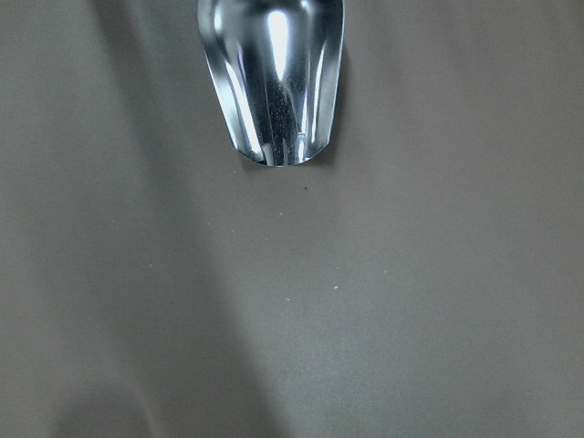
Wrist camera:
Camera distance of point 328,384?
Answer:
About 32.8 centimeters.
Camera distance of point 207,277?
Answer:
About 32.3 centimeters.
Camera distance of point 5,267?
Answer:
About 32.1 centimeters.
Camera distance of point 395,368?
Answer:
About 32.8 centimeters.
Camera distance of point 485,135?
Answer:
About 32.0 centimeters.
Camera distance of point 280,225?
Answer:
About 32.2 centimeters.
